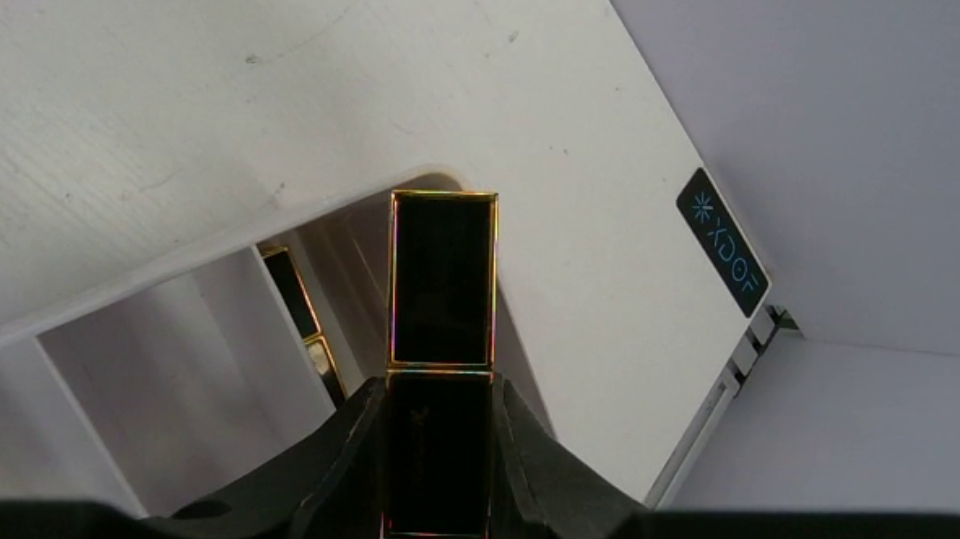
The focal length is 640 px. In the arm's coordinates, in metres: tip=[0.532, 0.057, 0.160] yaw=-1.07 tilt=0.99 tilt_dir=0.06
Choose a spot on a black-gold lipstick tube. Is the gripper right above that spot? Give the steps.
Black-gold lipstick tube: at (442, 296)
Going straight down, the gripper lands at: (439, 391)
Offset right in the image ~ -0.006 m
Offset up in the image ~ 0.023 m
Image right, in the arm's axes = (cos(yaw), sin(yaw)) = (cos(-1.07), sin(-1.07)) = (0.480, -0.877)
Image up, in the arm's axes = (-sin(yaw), cos(yaw)) = (0.877, 0.480)
Move = offset right * image right + offset up * image up = -0.006 * (0.480, -0.877) + 0.023 * (0.877, 0.480) = (0.017, 0.016) m
New position = tip + move = (0.532, 0.057) + (0.017, 0.016) = (0.549, 0.073) m
Distance to move = sqrt(0.017**2 + 0.016**2) = 0.023 m
Lined up (within 0.02 m)? 0.023 >= 0.02, so no
